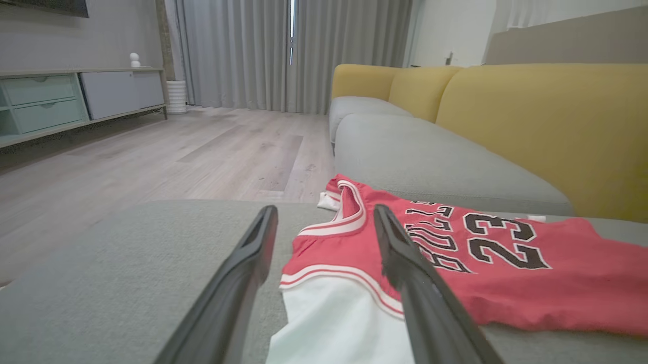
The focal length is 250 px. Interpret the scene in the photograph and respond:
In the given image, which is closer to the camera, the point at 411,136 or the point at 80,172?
the point at 411,136

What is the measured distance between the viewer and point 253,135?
2203mm

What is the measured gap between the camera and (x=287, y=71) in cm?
332.2

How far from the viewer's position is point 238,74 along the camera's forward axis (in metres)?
3.34

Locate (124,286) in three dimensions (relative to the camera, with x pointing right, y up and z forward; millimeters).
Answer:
(-189, -90, 228)

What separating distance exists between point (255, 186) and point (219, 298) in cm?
126.3

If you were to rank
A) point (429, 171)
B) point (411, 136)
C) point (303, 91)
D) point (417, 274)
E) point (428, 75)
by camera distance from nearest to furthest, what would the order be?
point (417, 274) < point (429, 171) < point (411, 136) < point (428, 75) < point (303, 91)

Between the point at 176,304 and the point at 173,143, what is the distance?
1968mm

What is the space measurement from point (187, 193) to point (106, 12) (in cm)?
220.3

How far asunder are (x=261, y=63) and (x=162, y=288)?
11.874 ft

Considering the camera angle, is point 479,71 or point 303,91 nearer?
point 479,71

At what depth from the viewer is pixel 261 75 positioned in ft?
10.96

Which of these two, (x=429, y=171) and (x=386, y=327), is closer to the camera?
(x=386, y=327)

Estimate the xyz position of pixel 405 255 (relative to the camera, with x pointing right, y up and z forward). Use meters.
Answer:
(0.028, -0.021, 0.084)

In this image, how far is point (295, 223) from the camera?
1.134 ft

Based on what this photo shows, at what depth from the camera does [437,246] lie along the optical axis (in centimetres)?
29.0

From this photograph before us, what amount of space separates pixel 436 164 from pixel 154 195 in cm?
117.0

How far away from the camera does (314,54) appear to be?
3240 millimetres

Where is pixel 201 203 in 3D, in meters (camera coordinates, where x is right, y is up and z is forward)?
(-0.198, -0.017, 0.401)

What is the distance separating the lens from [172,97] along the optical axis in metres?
2.71

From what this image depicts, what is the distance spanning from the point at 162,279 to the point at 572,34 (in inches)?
62.88

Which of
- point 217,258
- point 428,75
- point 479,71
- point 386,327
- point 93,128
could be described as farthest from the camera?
point 93,128

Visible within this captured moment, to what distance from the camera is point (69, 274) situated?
0.24 m
